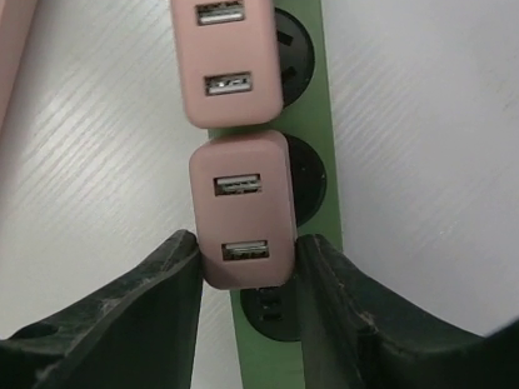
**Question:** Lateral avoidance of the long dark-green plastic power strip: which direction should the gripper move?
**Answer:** left

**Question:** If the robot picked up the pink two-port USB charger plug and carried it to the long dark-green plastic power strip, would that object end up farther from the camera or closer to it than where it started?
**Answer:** farther

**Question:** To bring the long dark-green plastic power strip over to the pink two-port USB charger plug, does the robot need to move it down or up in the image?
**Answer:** up

